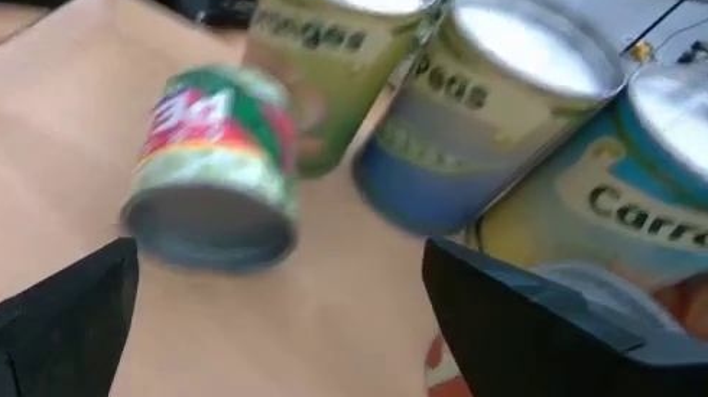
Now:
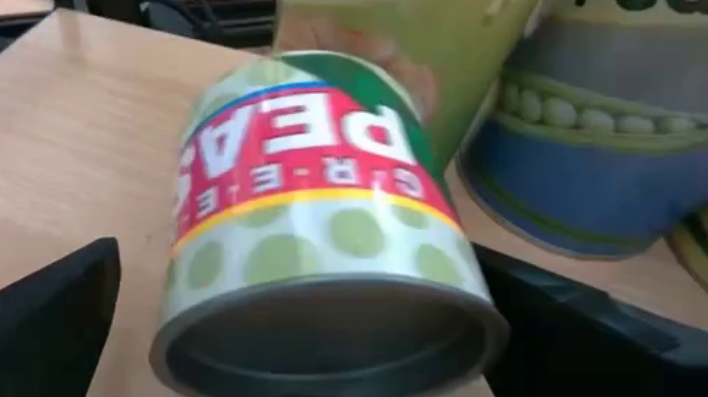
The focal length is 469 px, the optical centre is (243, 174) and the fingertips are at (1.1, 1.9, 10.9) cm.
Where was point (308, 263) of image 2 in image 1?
[200, 175]
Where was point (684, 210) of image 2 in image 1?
[476, 215]
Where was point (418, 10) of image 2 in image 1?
[313, 61]
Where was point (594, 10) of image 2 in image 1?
[421, 84]
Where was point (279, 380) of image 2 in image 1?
[194, 248]
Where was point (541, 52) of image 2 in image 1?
[401, 102]
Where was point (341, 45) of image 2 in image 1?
[273, 68]
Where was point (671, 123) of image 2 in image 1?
[445, 158]
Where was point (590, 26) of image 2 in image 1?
[420, 94]
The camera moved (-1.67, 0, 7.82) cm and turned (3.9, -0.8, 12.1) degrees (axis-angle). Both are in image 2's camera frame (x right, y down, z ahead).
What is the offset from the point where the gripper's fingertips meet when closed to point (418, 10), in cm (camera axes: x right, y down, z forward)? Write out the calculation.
Same point in image 1: (313, 61)
Lens distortion: small
Without the rotation = (313, 61) rotated by (-3.9, 0.8, -12.1) degrees = (297, 81)
Parallax in x = 297 - 418 = -121 px
Pixels from centre = 297 - 243 = 54 px
Depth = (focal length * move right - pixels from centre * move ahead) / parallax = (469 * (-1.67) - 54 * 7.82) / (-121) = (-783.23 - 422.28) / (-121) = -1205.51 / (-121) = 10.0 cm
Right of the camera = (x - centre x) * depth / focal length = (418 - 243) * 10.0 / 469 = 3.7 cm
Down from the camera = (y - centre y) * depth / focal length = (10 - 174) * 10.0 / 469 = -3.5 cm
Offset = (right, down, depth) - fingertips = (3.7, -3.5, 10.0) - (1.1, 1.9, 10.9) = (2.6, -5.4, -0.9) cm
Would closing now pinch that exact spot? no
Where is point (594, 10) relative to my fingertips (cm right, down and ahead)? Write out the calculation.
Same point in image 1: (421, 84)
Lens distortion: small
Without the rotation = (421, 84) rotated by (-3.9, 0.8, -12.1) degrees = (407, 81)
Parallax in x = 407 - 594 = -187 px
Pixels from centre = 407 - 243 = 164 px
Depth = (focal length * move right - pixels from centre * move ahead) / parallax = (469 * (-1.67) - 164 * 7.82) / (-187) = (-783.23 - 1282.48) / (-187) = -2065.71 / (-187) = 11.0 cm
Right of the camera = (x - centre x) * depth / focal length = (594 - 243) * 11.0 / 469 = 8.2 cm
Down from the camera = (y - centre y) * depth / focal length = (10 - 174) * 11.0 / 469 = -3.8 cm
Offset = (right, down, depth) - fingertips = (8.2, -3.8, 11.0) - (1.1, 1.9, 10.9) = (7.1, -5.7, 0.1) cm
Would closing now pinch that exact spot? no
